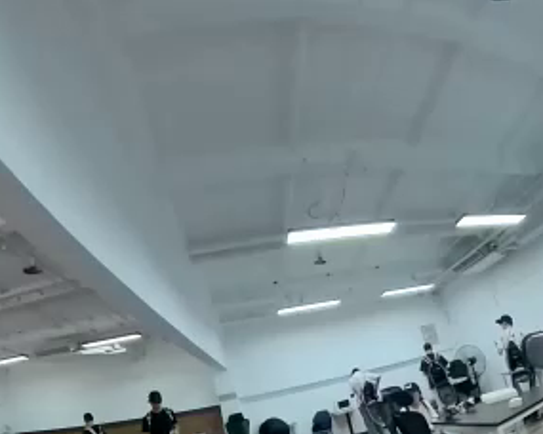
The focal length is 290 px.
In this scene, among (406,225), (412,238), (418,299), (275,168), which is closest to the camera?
(275,168)

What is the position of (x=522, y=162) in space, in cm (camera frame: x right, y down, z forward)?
(359.1, -108.0, 354.9)

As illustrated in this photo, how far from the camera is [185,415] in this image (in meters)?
4.912

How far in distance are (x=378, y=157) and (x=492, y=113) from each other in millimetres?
1473

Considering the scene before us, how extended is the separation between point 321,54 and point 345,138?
97.7cm

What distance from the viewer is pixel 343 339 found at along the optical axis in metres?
5.725

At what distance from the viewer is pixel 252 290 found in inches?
220.45

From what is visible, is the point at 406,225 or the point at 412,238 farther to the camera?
the point at 412,238

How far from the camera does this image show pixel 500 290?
4757 mm

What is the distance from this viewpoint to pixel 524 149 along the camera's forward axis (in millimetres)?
3355

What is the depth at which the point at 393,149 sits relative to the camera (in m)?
3.321

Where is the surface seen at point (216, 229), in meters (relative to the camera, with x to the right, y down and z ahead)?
(-0.746, 0.152, 3.972)

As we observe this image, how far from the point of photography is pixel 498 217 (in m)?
3.266

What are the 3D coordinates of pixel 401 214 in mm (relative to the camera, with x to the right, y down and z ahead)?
(2014, -124, 4386)

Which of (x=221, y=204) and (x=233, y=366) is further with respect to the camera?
(x=233, y=366)

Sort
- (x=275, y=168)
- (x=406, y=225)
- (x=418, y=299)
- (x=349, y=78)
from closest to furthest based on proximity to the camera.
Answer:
(x=349, y=78) < (x=275, y=168) < (x=406, y=225) < (x=418, y=299)

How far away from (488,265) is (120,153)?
6396 millimetres

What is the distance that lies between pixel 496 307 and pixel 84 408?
29.600 ft

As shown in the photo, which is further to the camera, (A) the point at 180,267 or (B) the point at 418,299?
(B) the point at 418,299

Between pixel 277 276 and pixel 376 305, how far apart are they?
262.1 centimetres

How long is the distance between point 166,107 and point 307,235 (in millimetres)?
1746

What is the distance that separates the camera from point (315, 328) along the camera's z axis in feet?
19.375

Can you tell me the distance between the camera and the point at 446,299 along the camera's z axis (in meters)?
6.179
